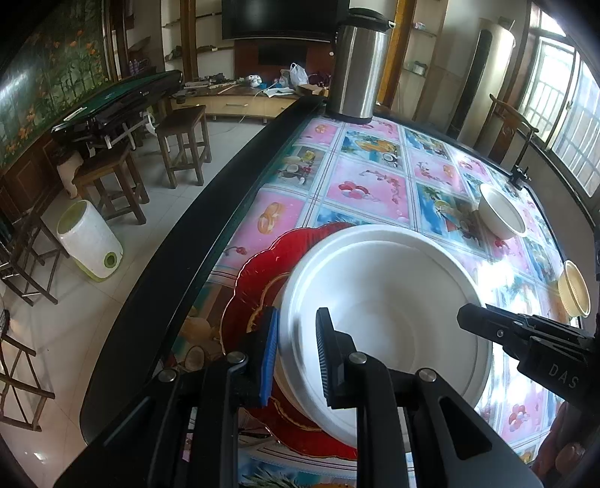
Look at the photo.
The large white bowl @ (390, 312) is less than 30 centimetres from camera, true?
Yes.
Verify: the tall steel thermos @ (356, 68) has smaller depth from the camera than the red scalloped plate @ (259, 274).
No.
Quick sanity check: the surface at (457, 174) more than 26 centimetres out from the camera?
Yes.
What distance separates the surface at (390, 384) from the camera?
The depth is 6.4 centimetres.
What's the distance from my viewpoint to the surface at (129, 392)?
The surface at (129, 392) sits about 14.5 centimetres away.
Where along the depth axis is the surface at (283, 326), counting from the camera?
Roughly 11.5 centimetres.
